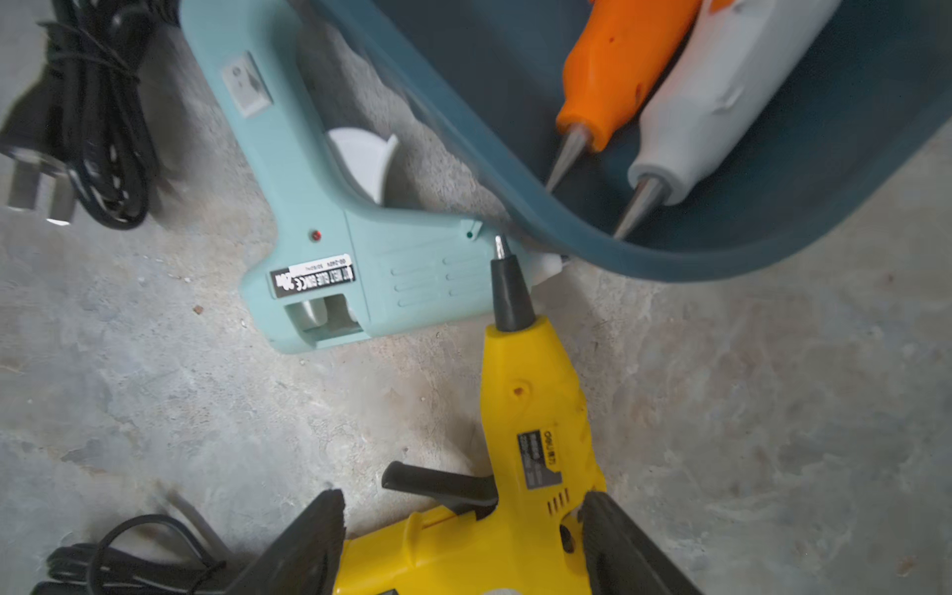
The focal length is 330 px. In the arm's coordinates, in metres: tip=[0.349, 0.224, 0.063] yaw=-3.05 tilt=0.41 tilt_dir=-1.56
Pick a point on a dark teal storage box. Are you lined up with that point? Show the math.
Dark teal storage box: pixel (471, 58)
Where the gripper would land: (459, 434)
Gap right in the picture ~ 0.003 m
Gap up in the picture ~ 0.143 m
Picture right, in the arm's axes = (cos(yaw), sin(yaw)) = (cos(-3.05), sin(-3.05)) = (-0.996, -0.091)
Picture up, in the arm's axes = (-sin(yaw), cos(yaw)) = (0.091, -0.996)
Move = gap right * picture right + gap up * picture up = 0.003 * (-0.996, -0.091) + 0.143 * (0.091, -0.996) = (0.010, -0.143) m
Target = tip + move = (0.349, 0.224) + (0.010, -0.143) = (0.359, 0.081) m
Length of the move = sqrt(0.010**2 + (-0.143)**2) = 0.143 m
Lined up (within 0.02 m)? 0.143 >= 0.02, so no
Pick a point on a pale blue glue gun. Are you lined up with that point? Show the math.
Pale blue glue gun: pixel (368, 271)
Where the gripper would land: (459, 434)
Gap right in the picture ~ -0.033 m
Gap up in the picture ~ 0.063 m
Picture right, in the arm's axes = (cos(yaw), sin(yaw)) = (cos(-3.05), sin(-3.05)) = (-0.996, -0.091)
Picture up, in the arm's axes = (-sin(yaw), cos(yaw)) = (0.091, -0.996)
Move = gap right * picture right + gap up * picture up = -0.033 * (-0.996, -0.091) + 0.063 * (0.091, -0.996) = (0.039, -0.060) m
Target = tip + move = (0.349, 0.224) + (0.039, -0.060) = (0.388, 0.164) m
Length of the move = sqrt(0.039**2 + (-0.060)**2) = 0.072 m
Lined up (within 0.02 m)? 0.072 >= 0.02, so no
